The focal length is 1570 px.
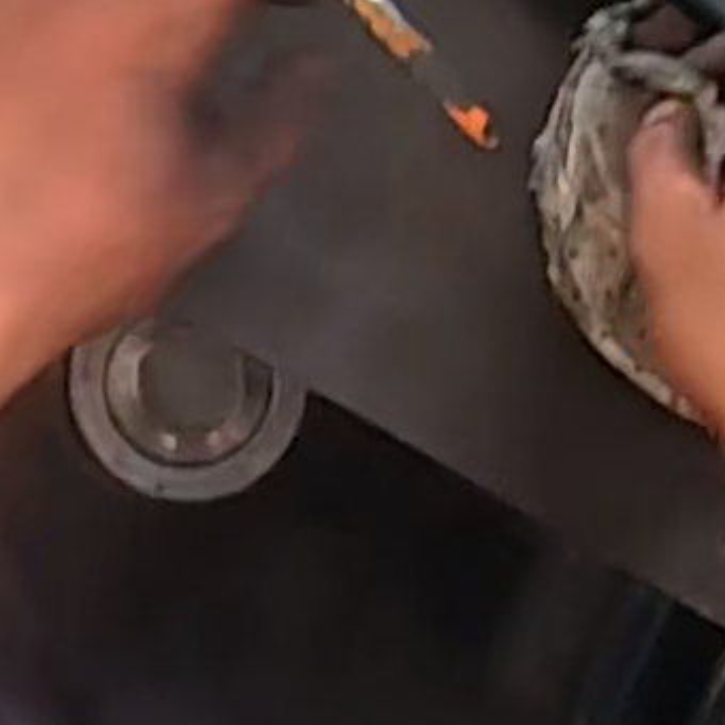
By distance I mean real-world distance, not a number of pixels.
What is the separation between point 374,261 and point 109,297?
0.539ft

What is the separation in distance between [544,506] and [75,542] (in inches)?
32.56

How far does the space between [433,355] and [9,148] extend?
21.4 centimetres

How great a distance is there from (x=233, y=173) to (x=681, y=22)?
18.7cm

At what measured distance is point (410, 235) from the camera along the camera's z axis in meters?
0.577

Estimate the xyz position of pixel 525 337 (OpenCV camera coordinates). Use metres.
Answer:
(0.061, -0.009, 0.586)

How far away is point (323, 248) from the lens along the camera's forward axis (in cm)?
57.2

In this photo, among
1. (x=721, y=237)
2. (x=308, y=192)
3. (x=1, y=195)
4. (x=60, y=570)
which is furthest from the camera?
(x=60, y=570)

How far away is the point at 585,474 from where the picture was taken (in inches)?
23.17

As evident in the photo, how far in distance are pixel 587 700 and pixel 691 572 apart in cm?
61.4

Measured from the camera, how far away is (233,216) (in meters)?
0.460

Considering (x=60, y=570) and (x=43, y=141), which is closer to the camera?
(x=43, y=141)

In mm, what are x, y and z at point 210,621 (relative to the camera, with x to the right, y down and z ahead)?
(-134, 226, 1393)

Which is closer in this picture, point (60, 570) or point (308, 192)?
point (308, 192)

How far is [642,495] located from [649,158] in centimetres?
14.9

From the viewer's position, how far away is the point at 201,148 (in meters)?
0.451

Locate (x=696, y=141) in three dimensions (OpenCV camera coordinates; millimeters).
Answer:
(109, -72, 513)

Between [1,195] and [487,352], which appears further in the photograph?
[487,352]

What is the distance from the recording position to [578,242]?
578 millimetres

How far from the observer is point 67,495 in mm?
1351

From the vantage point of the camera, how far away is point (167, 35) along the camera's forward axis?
430 mm

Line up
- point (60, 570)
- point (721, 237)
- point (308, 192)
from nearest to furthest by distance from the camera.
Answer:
1. point (721, 237)
2. point (308, 192)
3. point (60, 570)

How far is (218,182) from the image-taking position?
1.485 ft
